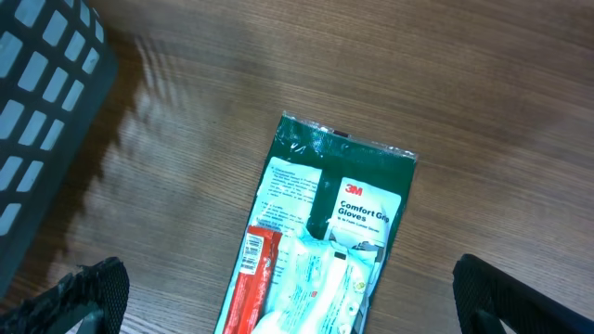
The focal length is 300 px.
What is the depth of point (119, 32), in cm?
31.7
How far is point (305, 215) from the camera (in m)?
0.277
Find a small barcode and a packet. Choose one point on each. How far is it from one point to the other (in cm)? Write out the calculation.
Small barcode: at (252, 247), depth: about 26.2 cm
Packet: at (337, 177), depth: about 28.7 cm
Offset in the image plane: about 9.7 cm
Depth offset = 28.7 - 26.2 = 2.5 cm
Distance = sqrt(offset in the image plane^2 + depth offset^2) = sqrt(9.7^2 + 2.5^2) = 10.0 cm
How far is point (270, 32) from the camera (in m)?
0.323
